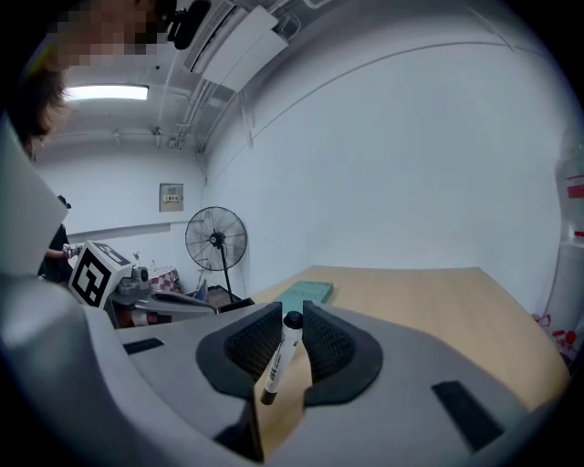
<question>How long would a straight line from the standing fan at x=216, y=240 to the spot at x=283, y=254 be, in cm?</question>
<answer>86.1 cm</answer>
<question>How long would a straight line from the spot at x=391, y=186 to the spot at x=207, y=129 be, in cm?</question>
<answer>311.4 cm</answer>
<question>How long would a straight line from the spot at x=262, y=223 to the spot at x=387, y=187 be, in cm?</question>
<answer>107.6 cm</answer>
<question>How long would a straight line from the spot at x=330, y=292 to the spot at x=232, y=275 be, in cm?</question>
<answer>182.3 cm</answer>
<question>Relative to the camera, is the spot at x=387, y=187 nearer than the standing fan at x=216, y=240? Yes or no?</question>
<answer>Yes</answer>
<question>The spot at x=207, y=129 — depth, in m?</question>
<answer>2.032 m</answer>
